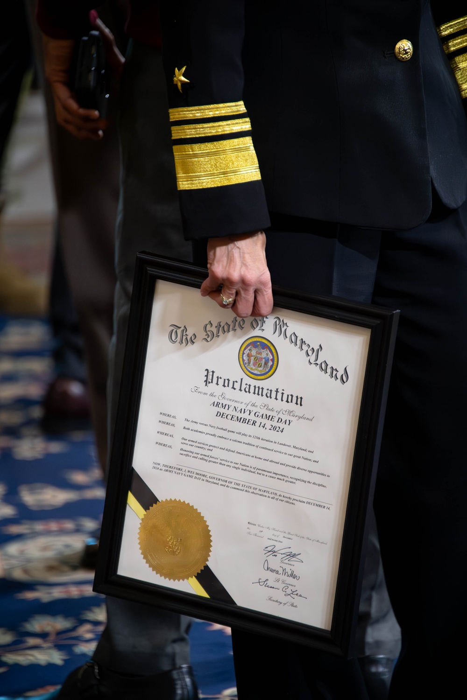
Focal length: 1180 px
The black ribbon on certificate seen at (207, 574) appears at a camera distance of 1.48 metres.
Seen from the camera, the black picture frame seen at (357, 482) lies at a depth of 1.41 metres.
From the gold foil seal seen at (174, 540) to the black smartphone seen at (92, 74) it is 0.66 metres.
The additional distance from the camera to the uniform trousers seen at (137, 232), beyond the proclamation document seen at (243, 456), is 0.26 metres.
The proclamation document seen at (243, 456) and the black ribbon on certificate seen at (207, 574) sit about 0.16 metres from each other.
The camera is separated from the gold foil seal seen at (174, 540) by 1.48 metres.
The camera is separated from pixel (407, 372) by 1.46 metres.
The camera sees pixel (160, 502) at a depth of 1.48 metres.
